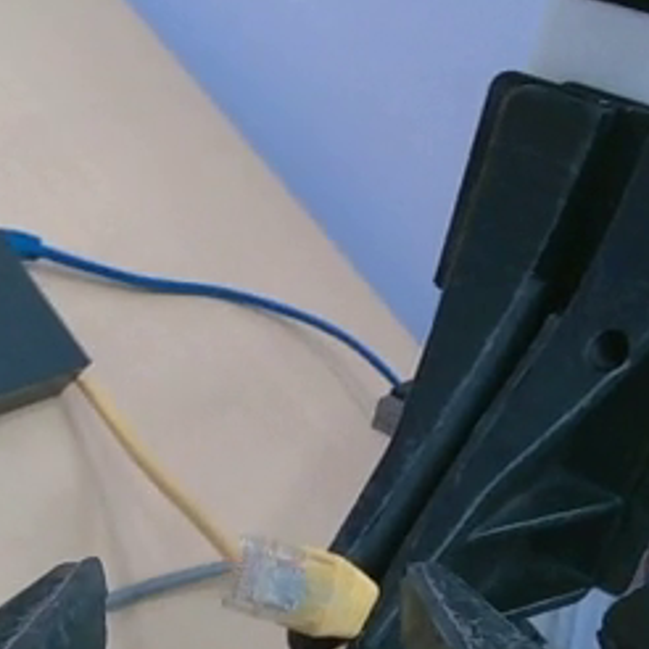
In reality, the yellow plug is 1.4cm wide.
